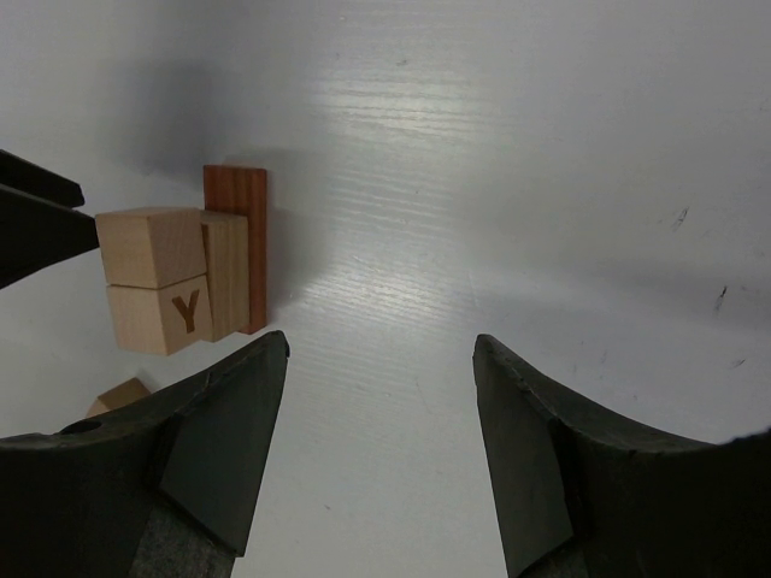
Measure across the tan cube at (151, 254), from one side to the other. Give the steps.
True size ≈ 3.2 cm
Edges: (146, 209), (156, 287)
Apparent size = sqrt((156 - 146)^2 + (287 - 209)^2) = 79 px
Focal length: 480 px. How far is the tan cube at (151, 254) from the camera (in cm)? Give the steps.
Depth = focal length * true size / apparent size = 480 * 3.2 / 79 = 19.4 cm
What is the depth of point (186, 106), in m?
0.252
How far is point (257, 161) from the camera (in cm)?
24.6
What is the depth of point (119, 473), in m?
0.063
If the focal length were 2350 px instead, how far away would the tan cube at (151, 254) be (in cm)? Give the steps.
Depth = focal length * true size / apparent size = 2350 * 3.2 / 79 = 95.2 cm
